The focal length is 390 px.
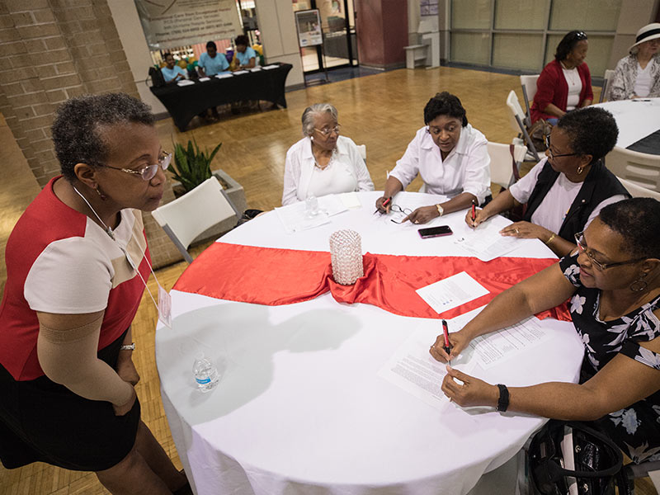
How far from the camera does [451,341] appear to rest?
4.40ft

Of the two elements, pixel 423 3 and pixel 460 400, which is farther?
pixel 423 3

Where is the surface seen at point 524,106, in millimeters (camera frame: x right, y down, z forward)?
(3598, -2605, 7164)

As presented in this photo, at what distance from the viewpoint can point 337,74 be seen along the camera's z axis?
38.3ft

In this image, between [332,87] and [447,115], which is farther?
[332,87]

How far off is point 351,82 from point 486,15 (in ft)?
12.2

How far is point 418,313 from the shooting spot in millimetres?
1525

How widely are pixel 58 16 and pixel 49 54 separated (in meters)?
0.43

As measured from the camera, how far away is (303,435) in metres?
1.12

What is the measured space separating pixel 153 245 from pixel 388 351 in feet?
9.39

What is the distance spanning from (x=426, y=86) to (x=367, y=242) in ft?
26.9

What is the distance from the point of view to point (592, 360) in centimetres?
137

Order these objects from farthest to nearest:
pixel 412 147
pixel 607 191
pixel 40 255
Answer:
pixel 412 147 > pixel 607 191 > pixel 40 255

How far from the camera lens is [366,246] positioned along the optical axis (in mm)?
1979

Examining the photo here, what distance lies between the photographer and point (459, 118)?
7.92ft

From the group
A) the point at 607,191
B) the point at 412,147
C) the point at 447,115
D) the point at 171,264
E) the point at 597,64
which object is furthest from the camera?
the point at 597,64

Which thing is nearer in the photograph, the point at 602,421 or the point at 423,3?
the point at 602,421

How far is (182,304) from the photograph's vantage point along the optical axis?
1.73 m

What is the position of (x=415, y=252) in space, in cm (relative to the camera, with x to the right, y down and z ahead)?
(42, 3, 190)

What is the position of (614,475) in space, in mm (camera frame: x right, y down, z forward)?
(816, 655, 1110)

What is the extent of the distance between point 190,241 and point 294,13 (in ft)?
30.7

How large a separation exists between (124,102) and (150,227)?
8.78 ft

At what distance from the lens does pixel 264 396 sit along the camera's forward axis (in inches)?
49.1
